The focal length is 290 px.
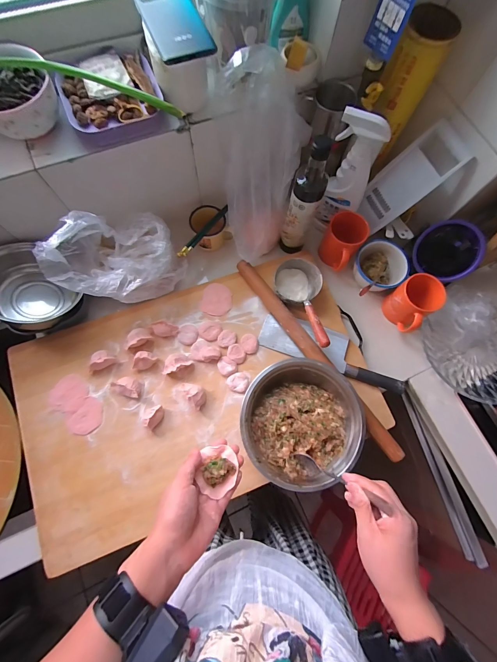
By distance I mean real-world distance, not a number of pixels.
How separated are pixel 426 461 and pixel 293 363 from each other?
0.420 metres

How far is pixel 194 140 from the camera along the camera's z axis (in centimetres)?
51.0

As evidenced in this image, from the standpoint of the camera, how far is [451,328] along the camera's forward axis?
62.4cm

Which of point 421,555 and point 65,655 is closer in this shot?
point 65,655

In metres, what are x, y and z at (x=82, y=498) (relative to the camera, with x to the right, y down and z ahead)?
(-0.286, 0.290, 0.496)

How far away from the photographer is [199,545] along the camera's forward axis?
0.322m

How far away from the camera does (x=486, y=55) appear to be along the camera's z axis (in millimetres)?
462

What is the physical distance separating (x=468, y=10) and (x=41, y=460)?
104.2cm

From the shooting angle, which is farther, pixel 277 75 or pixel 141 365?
pixel 141 365

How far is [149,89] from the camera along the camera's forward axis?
0.451 meters

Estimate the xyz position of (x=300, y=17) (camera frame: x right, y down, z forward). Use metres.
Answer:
(0.086, -0.515, 0.472)

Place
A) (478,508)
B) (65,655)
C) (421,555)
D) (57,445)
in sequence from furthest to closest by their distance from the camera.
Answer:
(421,555), (478,508), (57,445), (65,655)

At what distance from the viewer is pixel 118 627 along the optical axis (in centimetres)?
26.4

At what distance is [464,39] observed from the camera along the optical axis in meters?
0.480

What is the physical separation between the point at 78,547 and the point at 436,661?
51.0 cm

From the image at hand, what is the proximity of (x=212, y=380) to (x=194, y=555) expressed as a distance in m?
0.291

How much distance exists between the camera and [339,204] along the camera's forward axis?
23.98 inches

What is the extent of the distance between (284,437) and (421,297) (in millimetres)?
392

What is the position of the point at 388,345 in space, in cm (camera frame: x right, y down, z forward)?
(31.3, 3.2, 64.0)

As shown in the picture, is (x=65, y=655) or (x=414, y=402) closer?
(x=65, y=655)

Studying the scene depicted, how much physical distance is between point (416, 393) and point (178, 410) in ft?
1.629

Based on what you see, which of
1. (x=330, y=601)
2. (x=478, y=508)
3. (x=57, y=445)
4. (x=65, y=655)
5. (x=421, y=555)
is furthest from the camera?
(x=421, y=555)

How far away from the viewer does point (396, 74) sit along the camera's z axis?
0.494m
